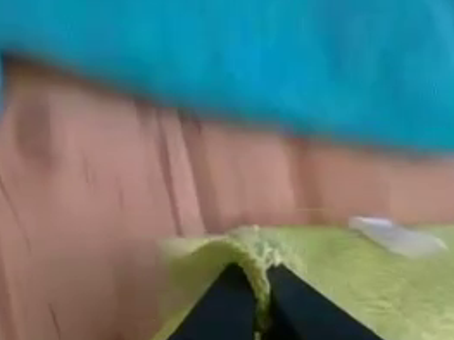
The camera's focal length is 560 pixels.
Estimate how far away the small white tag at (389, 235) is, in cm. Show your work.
Physical size ≈ 4.1 cm
Opposite edges: (349, 221), (435, 251)
Size in the image = √((435 − 349)² + (251 − 221)²) = 91 px
Depth = focal length × physical size / size in the image = 560 × 4.1 / 91 = 25.2 cm
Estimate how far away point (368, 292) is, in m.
0.240
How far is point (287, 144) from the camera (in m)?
0.261
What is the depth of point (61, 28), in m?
0.253
